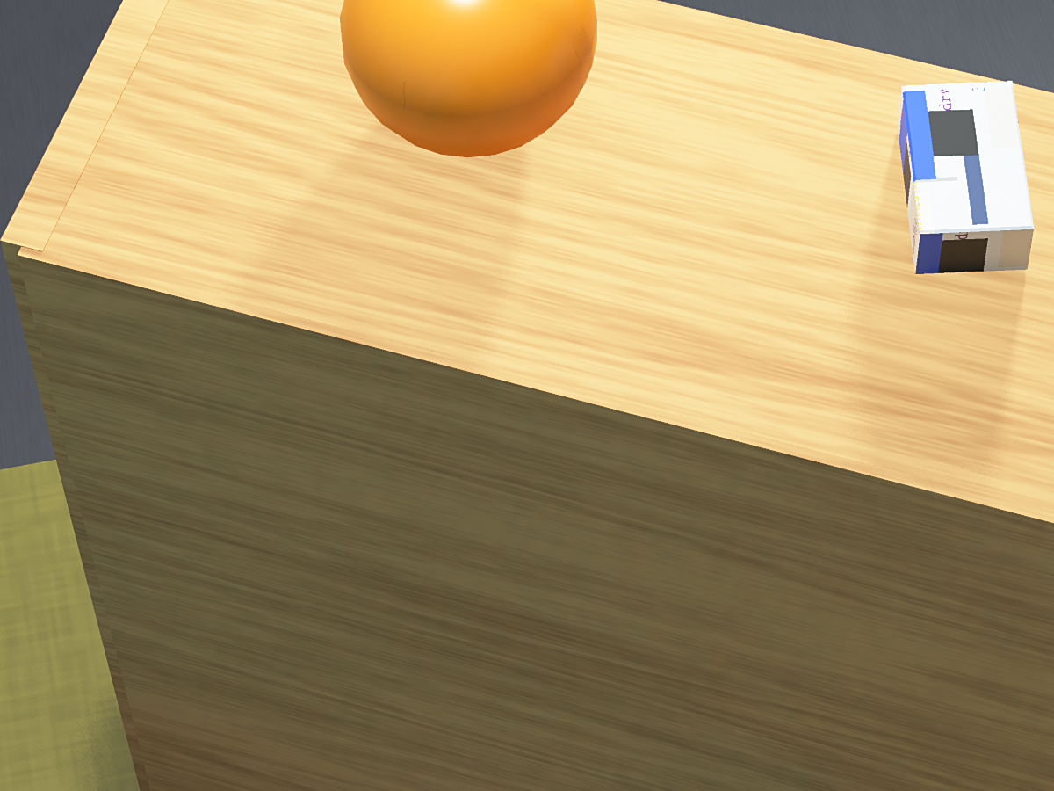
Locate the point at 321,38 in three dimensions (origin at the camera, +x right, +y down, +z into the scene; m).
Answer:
(-0.071, -0.122, 1.180)

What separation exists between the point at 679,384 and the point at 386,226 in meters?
0.115

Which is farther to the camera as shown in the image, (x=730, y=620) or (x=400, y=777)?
(x=400, y=777)

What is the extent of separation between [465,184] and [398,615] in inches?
7.31

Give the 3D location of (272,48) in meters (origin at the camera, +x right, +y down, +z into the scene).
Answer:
(-0.087, -0.119, 1.178)

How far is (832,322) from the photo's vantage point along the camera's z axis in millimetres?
1108

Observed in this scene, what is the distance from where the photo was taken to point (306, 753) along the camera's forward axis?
1367 mm

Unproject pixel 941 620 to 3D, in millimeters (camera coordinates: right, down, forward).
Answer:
(136, 74, 1131)

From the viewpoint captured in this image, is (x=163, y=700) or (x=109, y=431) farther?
(x=163, y=700)

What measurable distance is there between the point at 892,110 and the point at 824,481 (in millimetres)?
144

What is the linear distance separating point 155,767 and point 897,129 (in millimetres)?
459

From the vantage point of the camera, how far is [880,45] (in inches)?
105.86

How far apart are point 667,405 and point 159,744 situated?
395 millimetres

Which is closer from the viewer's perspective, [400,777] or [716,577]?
[716,577]

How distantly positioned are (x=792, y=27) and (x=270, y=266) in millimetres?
1621

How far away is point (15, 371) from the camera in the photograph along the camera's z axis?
253.6cm

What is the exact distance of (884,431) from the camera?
42.67 inches

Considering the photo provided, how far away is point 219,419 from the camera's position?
1176 millimetres

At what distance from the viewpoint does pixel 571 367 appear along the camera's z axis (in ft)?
3.610

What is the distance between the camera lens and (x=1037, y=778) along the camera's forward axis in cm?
119.5

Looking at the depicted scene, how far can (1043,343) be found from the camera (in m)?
1.101
